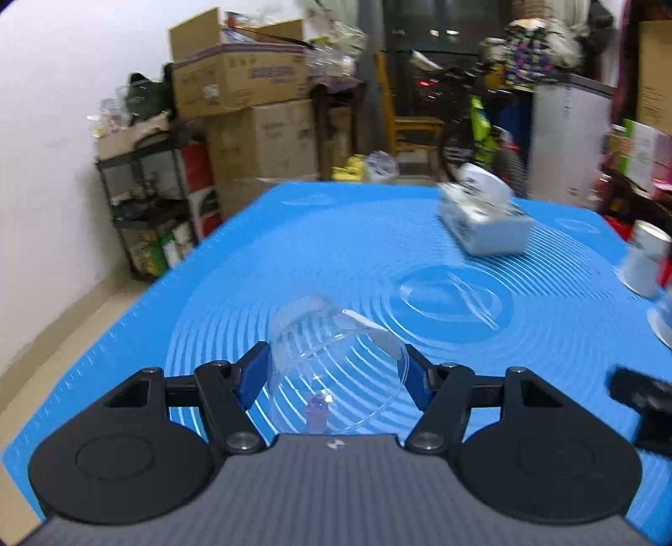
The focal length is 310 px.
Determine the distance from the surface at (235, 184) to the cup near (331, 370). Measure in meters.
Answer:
They're about 1.01 meters apart.
